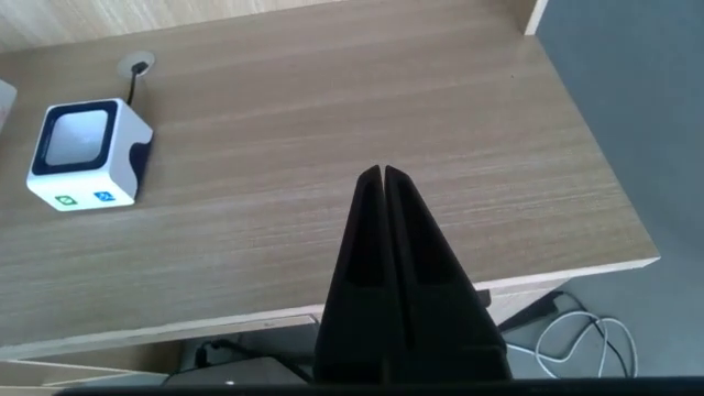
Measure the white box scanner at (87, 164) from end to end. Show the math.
True span ≈ 12.4 cm
Edge pixels: (75, 209), (107, 99)
Span in pixels = √((107 − 75)² + (209 − 99)²) = 115 px
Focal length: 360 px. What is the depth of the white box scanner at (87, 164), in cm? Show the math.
Depth = focal length × true span ÷ span in pixels = 360 × 12.4 ÷ 115 = 38.8 cm
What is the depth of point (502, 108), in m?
0.419
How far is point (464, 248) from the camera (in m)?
0.343
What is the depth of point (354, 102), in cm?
43.8
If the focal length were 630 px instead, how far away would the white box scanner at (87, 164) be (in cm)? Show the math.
Depth = focal length × true span ÷ span in pixels = 630 × 12.4 ÷ 115 = 67.9 cm
